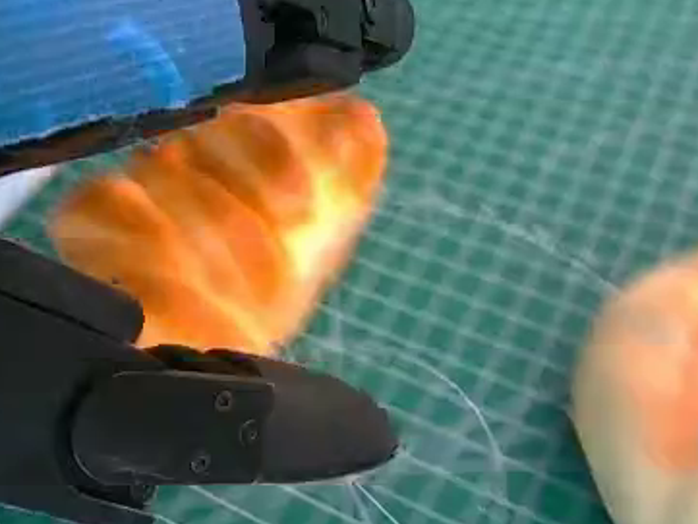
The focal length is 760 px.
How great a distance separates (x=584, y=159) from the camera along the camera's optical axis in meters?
0.245

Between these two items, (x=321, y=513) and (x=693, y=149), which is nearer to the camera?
(x=321, y=513)

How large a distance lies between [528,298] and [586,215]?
0.123 feet

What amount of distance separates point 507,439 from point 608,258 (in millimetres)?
66

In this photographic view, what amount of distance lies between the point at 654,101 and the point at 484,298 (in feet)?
0.347

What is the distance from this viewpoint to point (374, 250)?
21.9cm

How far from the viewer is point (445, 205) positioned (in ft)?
0.760

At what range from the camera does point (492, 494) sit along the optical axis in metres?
0.172

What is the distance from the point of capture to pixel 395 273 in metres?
0.213

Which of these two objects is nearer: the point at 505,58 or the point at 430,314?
the point at 430,314

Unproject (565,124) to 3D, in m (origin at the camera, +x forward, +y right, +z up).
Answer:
(0.256, 0.069, 0.044)

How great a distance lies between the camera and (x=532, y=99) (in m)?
0.264

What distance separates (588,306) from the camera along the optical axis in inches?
8.13

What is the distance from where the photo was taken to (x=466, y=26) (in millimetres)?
293

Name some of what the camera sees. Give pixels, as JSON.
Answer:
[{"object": "loaf", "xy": [231, 221]}]

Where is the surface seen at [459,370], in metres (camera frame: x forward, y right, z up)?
(0.193, 0.027, -0.027)

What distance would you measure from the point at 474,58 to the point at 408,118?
0.042 m
